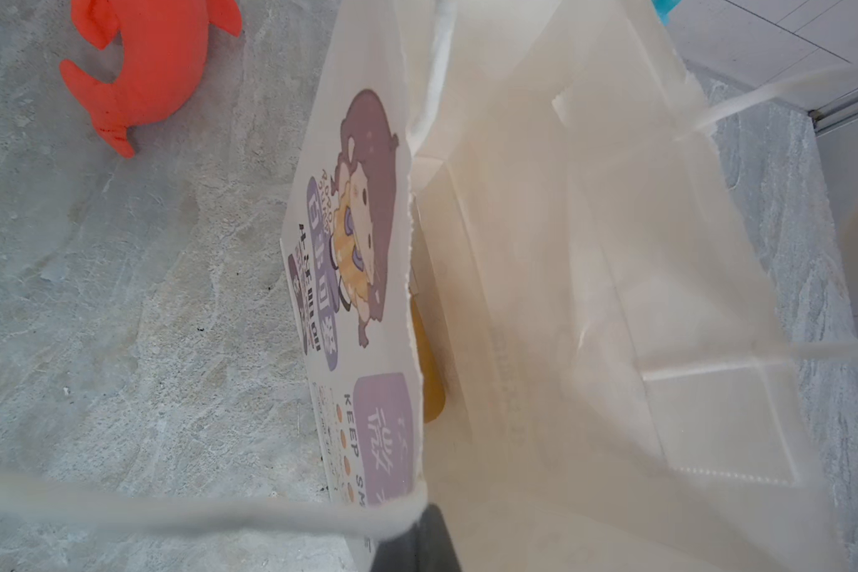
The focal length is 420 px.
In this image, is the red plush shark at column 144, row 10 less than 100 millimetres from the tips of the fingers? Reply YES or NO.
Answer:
NO
